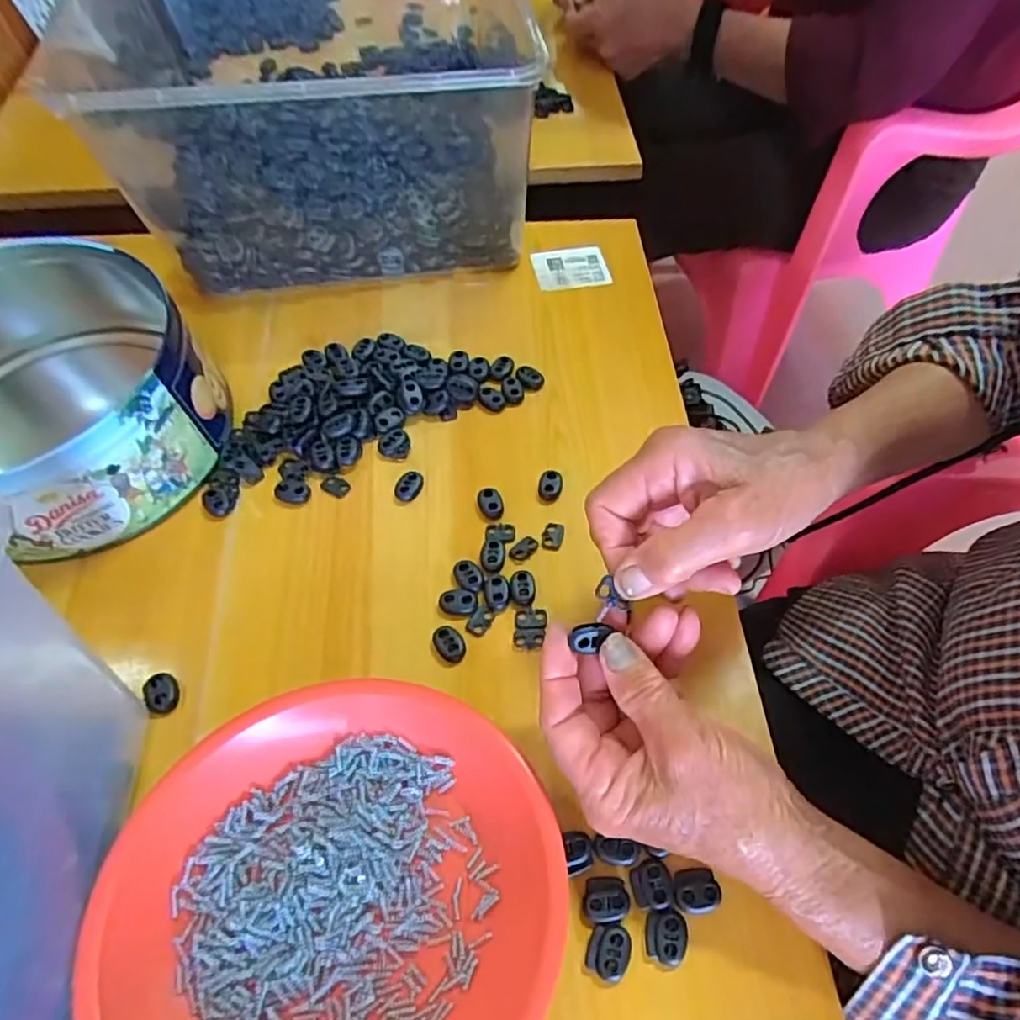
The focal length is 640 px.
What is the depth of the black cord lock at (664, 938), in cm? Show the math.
Opposite edges: (667, 907), (667, 969)
Actual size: about 2.8 cm
Size in pixels = 969 - 907 = 62 px
Distance = focal length * actual size / size in pixels = 640 * 2.8 / 62 = 28.9 cm
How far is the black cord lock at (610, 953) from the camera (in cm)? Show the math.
Opposite edges: (608, 923), (608, 985)
Actual size: about 2.8 cm
Size in pixels = 985 - 923 = 62 px
Distance = focal length * actual size / size in pixels = 640 * 2.8 / 62 = 28.9 cm
